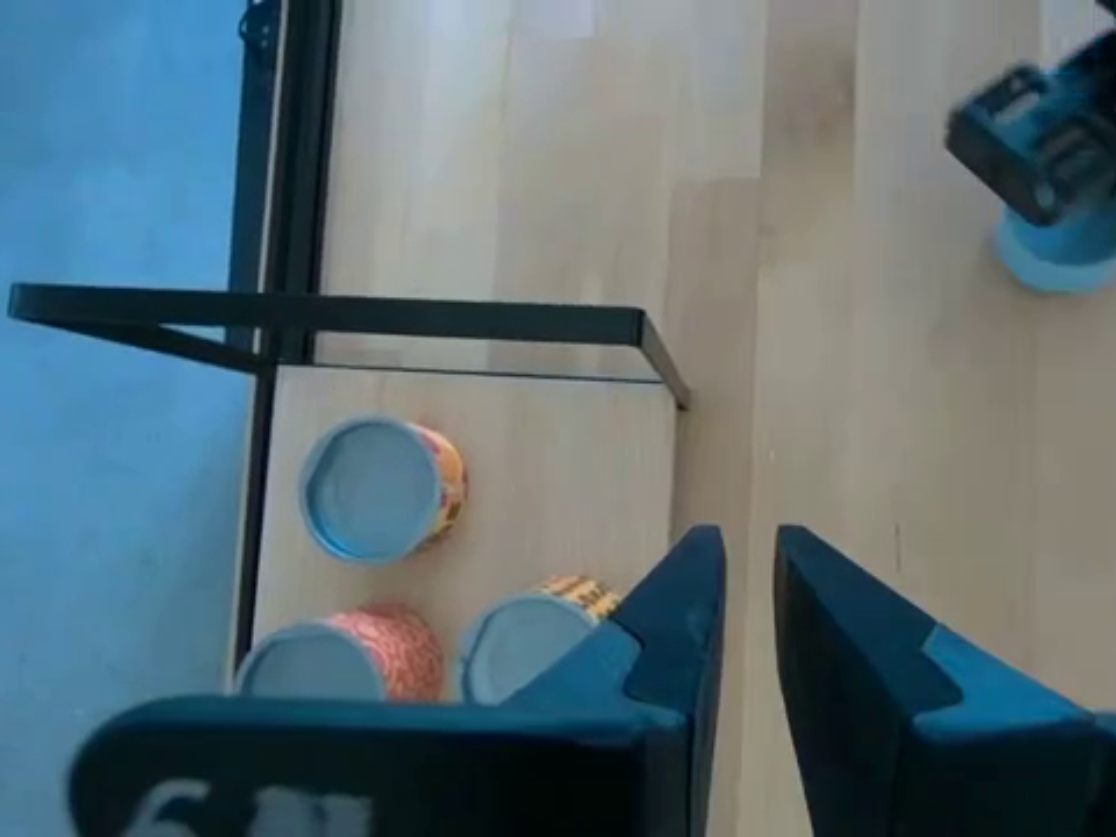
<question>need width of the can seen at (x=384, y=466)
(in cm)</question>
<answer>7.0</answer>
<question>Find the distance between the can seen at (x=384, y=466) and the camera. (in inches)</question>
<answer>12.7</answer>
